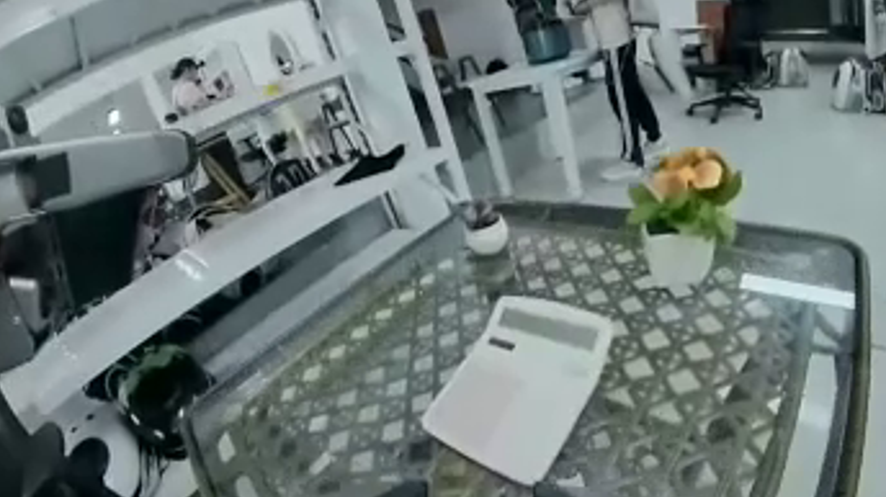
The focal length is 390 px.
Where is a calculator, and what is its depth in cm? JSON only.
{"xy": [521, 379], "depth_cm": 32.5}
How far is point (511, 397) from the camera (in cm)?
31.8
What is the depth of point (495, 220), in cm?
53.2
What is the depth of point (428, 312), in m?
0.500
